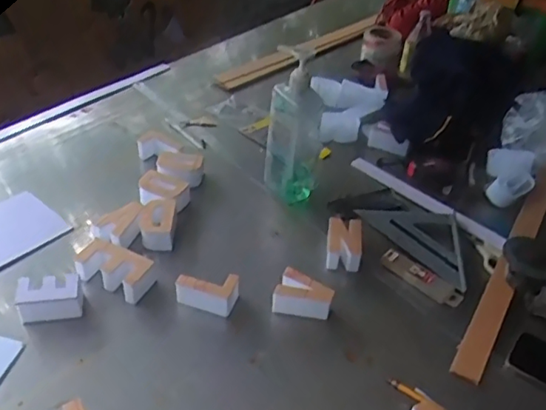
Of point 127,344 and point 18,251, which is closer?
point 127,344

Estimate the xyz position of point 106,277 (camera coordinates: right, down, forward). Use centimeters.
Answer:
(-25.3, 11.1, 87.9)

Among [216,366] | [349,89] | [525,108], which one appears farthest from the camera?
[349,89]

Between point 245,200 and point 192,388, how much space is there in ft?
1.411

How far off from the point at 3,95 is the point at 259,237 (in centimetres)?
133.4

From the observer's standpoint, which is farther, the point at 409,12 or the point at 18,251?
the point at 409,12

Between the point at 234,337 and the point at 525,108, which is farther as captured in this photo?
the point at 525,108

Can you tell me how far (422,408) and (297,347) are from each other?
191 millimetres

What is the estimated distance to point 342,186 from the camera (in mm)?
1208

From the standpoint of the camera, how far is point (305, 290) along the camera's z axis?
0.875 meters

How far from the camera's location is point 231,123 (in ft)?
4.452

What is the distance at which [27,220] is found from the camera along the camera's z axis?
1006mm

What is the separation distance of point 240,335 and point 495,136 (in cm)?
77.8

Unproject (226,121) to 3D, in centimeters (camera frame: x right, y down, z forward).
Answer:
(-11.1, -19.7, 136.3)

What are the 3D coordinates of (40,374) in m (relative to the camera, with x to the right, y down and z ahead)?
(-0.312, 0.227, 0.772)

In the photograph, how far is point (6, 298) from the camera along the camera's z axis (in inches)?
34.22

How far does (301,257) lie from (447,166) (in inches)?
15.52

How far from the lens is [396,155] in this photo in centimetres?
124.0

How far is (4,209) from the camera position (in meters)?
1.013

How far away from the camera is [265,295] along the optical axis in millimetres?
930

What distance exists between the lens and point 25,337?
2.697 feet

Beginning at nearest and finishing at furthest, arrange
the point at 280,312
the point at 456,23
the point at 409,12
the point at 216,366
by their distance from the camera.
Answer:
1. the point at 216,366
2. the point at 280,312
3. the point at 456,23
4. the point at 409,12

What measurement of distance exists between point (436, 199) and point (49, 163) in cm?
80.4
